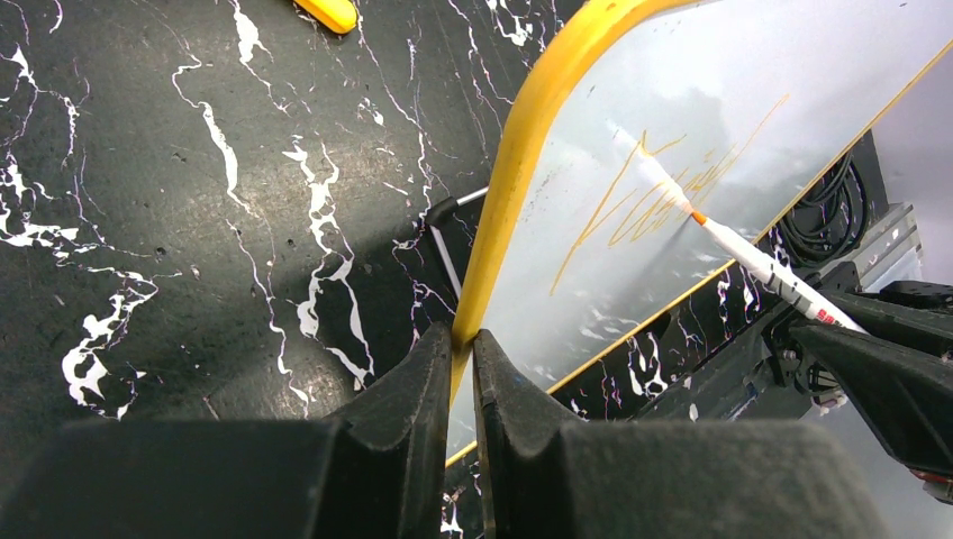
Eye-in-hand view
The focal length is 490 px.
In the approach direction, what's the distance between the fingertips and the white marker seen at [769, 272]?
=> Around 1.8 in forward.
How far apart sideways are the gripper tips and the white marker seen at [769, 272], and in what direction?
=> Just about 5.0 in to the right.
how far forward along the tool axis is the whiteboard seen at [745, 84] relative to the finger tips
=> Around 1.5 in forward.
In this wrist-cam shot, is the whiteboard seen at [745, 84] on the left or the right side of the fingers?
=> Going by the photo, right.
